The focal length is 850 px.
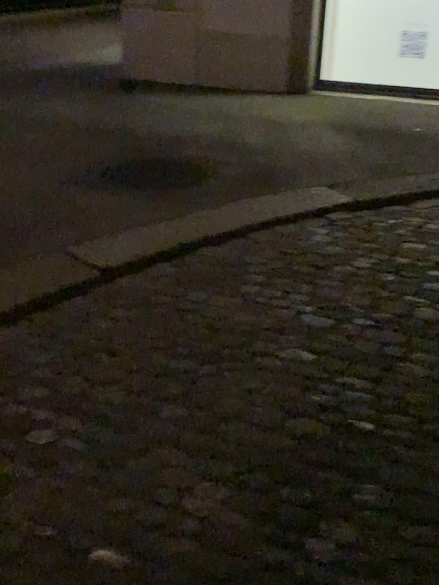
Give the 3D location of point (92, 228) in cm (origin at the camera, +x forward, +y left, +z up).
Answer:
(390, 58, 29)

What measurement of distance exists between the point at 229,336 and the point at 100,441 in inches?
29.1

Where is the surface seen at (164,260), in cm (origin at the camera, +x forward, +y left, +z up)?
(365, 23, 14)

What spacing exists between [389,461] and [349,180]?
8.83 ft

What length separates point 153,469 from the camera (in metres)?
2.27

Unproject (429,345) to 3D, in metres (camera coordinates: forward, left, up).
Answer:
(2.90, -0.72, -0.18)

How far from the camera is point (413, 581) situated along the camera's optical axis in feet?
6.10

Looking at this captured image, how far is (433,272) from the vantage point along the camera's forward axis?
3497 millimetres

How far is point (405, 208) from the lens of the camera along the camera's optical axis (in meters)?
4.30

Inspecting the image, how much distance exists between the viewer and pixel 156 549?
198 cm

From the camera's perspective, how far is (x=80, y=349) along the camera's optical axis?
2920 millimetres

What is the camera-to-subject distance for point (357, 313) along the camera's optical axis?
124 inches

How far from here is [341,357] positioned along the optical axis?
2.84 meters

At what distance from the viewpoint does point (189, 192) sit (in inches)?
174
